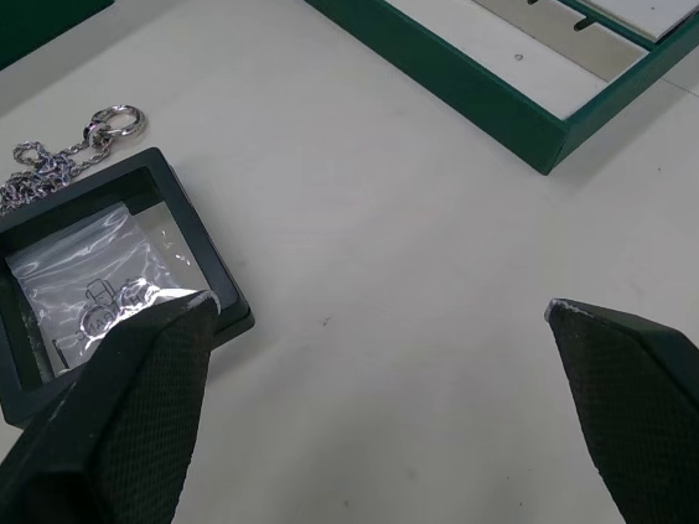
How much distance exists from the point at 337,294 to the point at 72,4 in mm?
187

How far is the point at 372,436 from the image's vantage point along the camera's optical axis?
12.6 cm

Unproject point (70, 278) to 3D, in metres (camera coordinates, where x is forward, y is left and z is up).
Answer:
(0.153, 0.089, -0.005)

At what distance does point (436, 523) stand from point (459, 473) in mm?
13

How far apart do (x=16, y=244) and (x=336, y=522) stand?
0.128m

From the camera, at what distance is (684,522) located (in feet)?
0.205

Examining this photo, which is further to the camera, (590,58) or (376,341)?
(590,58)

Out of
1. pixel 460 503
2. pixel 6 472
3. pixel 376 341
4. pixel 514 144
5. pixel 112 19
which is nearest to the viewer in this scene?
pixel 6 472

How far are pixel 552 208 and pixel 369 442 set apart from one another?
0.323 ft

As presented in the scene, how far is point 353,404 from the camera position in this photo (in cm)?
13.1

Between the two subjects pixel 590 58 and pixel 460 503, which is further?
pixel 590 58

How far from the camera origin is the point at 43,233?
0.154 m

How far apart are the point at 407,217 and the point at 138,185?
0.091 m

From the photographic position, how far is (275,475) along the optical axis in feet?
0.384

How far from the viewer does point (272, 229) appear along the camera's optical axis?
0.162m

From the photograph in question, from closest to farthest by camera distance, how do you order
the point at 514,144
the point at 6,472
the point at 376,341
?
the point at 6,472, the point at 376,341, the point at 514,144

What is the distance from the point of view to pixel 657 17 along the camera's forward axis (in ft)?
0.660

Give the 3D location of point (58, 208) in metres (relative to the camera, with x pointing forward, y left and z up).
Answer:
(0.152, 0.092, 0.017)

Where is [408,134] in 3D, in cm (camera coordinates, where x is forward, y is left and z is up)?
(18.1, -2.2, 4.7)

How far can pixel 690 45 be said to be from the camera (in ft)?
0.632

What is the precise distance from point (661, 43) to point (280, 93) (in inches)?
5.85

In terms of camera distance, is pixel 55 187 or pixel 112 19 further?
pixel 112 19

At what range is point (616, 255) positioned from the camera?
153mm
